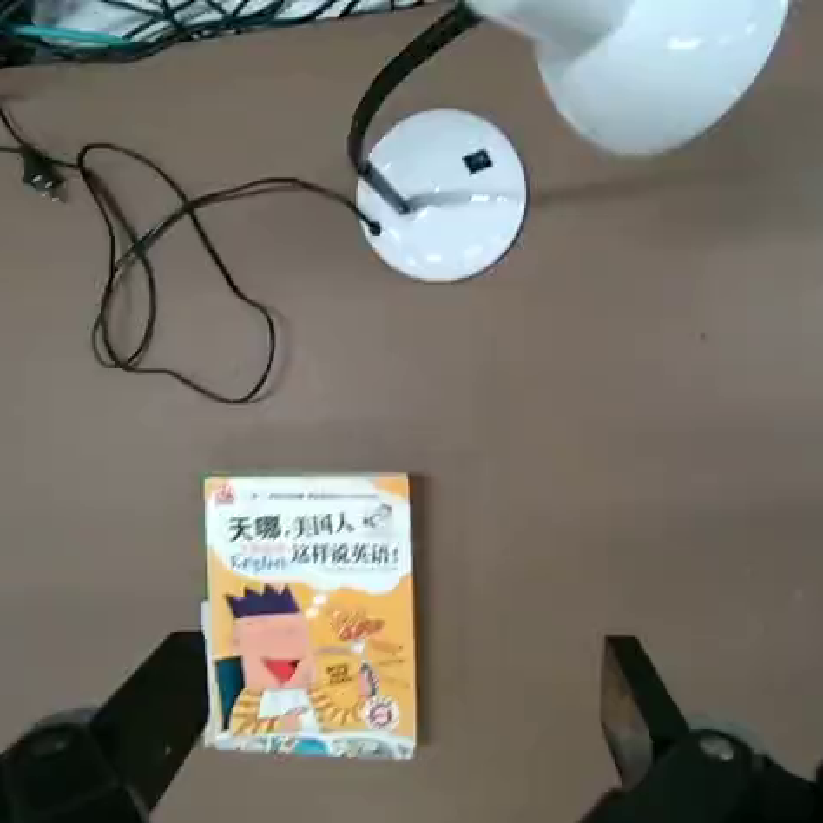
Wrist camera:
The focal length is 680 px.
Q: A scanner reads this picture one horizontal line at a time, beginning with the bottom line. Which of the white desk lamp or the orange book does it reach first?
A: The orange book.
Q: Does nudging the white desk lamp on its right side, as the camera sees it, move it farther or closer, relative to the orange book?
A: Closer.
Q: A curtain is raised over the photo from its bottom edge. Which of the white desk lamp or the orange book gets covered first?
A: The orange book.
